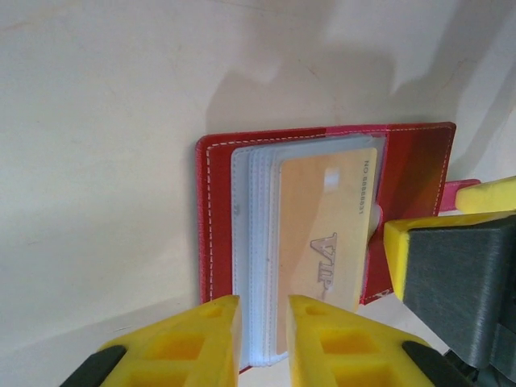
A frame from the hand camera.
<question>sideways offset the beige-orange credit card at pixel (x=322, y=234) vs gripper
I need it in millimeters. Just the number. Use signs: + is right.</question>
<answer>24</answer>
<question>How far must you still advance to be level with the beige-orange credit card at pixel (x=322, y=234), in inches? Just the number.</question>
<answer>1.6</answer>
